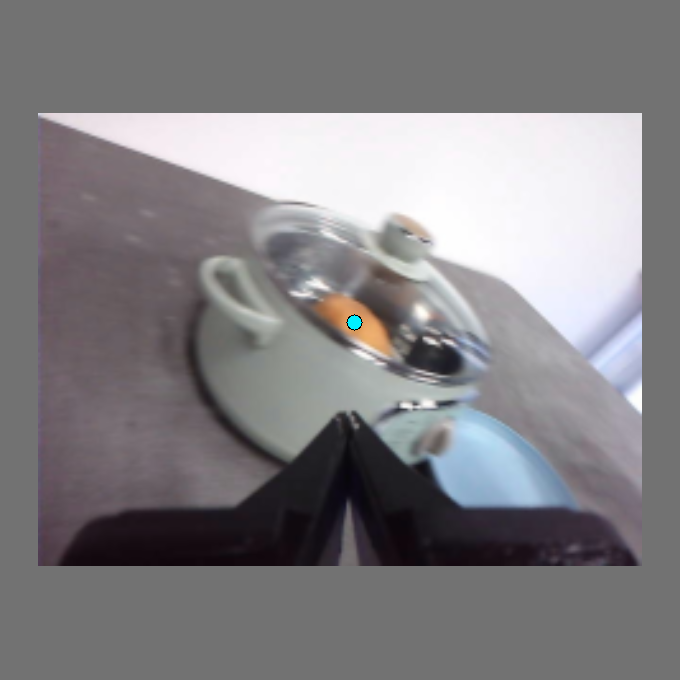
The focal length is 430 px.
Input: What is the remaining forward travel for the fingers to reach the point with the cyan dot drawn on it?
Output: about 9.4 inches
